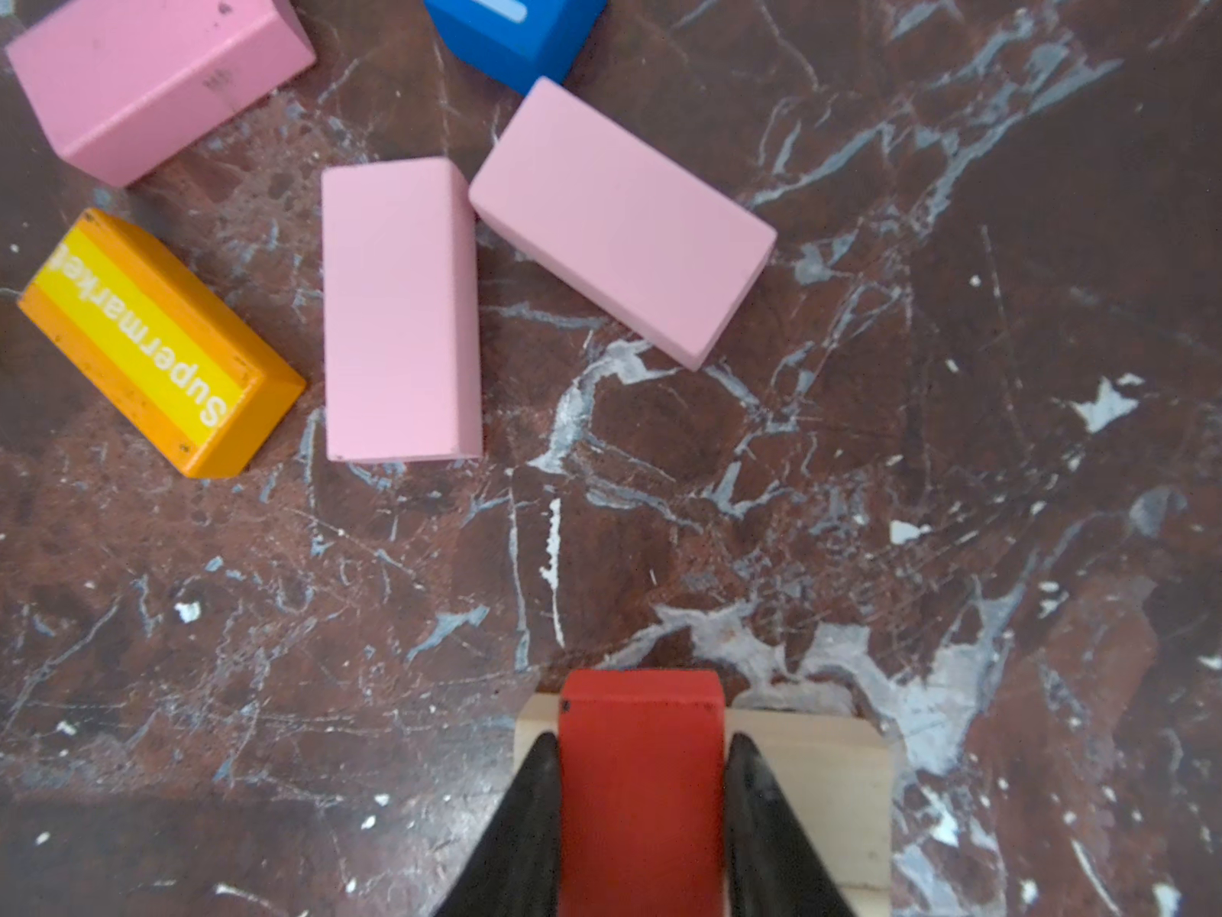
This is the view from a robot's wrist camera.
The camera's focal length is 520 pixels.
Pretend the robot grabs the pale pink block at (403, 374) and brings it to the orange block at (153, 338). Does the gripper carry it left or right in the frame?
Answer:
left
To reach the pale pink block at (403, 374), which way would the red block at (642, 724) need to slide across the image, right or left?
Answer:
left
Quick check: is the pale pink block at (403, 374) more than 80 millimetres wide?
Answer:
no
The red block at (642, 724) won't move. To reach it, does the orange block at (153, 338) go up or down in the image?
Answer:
down
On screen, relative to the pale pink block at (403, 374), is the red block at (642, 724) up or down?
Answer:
down
